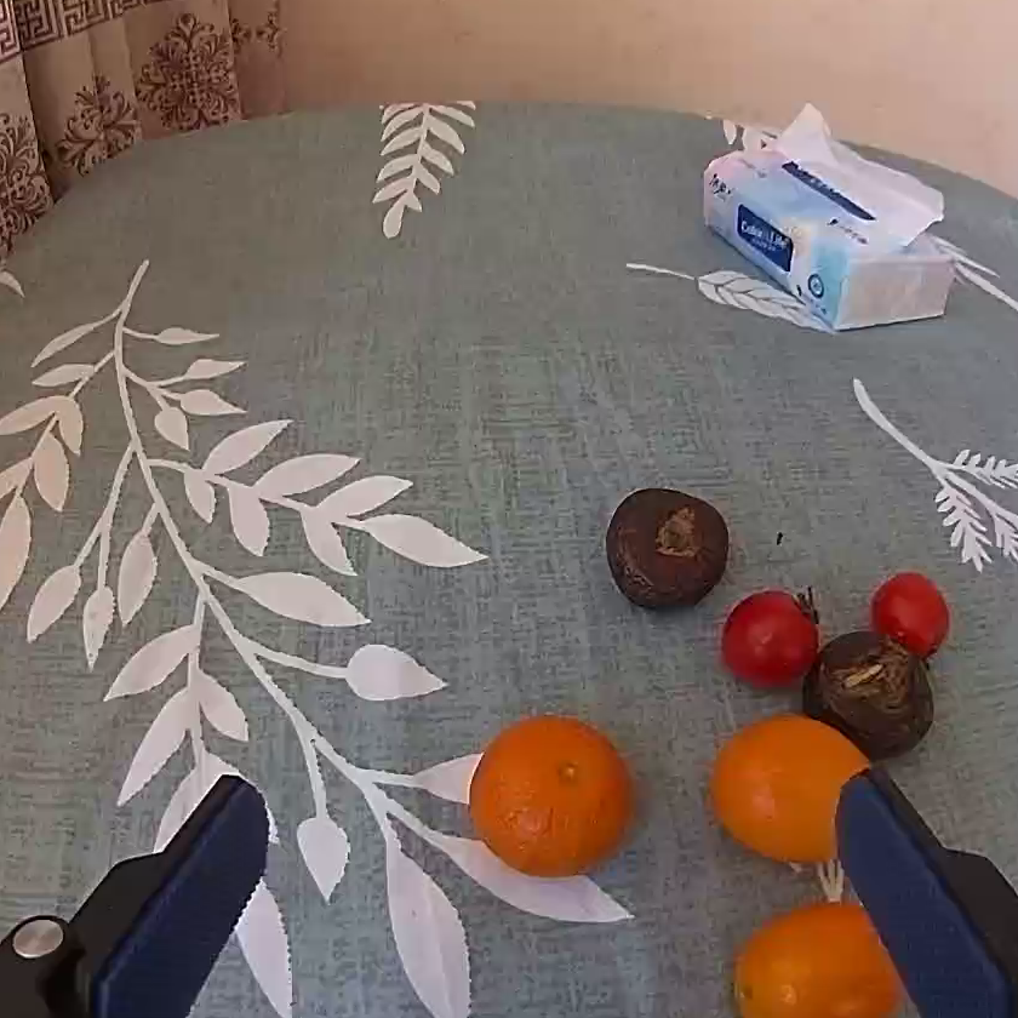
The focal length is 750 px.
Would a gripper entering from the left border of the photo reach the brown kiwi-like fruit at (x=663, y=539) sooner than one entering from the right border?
no
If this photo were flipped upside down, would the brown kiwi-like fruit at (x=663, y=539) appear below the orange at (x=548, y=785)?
yes
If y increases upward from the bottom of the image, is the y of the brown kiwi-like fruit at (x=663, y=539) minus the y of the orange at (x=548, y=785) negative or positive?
positive
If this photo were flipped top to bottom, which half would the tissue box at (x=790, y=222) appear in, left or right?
right
